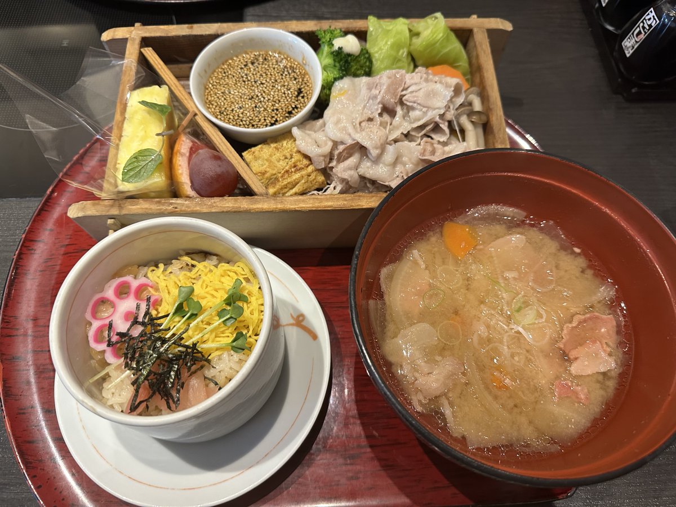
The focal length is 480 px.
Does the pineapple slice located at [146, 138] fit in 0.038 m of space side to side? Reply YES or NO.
YES
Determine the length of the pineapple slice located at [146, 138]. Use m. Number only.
0.056
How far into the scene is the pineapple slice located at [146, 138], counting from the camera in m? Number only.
0.245
